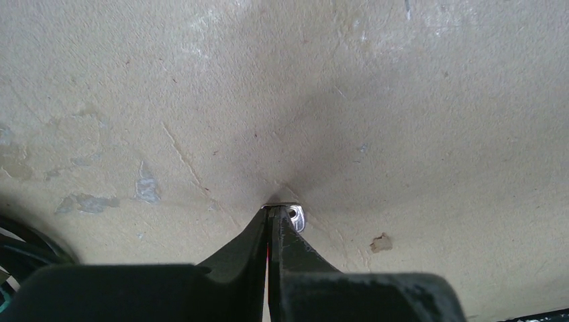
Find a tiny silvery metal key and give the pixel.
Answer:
(296,216)

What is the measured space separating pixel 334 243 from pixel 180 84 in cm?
12.0

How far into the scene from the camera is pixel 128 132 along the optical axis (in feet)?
0.413

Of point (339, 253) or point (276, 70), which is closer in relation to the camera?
point (276, 70)

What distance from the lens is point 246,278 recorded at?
0.215ft

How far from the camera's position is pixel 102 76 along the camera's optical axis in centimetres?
11.0

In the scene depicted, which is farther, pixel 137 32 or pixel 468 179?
pixel 468 179

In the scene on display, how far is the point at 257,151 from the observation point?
0.130 metres

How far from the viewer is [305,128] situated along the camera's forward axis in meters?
0.122

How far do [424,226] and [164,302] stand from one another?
0.156 m

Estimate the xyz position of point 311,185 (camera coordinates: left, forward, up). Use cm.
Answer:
(-1.1, 14.2, -1.1)

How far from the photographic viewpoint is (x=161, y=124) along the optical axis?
0.123 metres

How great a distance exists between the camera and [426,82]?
0.352 feet

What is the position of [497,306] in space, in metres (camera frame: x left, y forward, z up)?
(-0.156, 0.214, -0.107)

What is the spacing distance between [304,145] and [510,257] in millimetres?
152

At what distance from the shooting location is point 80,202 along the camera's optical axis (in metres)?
0.155

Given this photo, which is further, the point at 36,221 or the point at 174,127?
the point at 36,221

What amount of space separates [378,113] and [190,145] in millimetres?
82
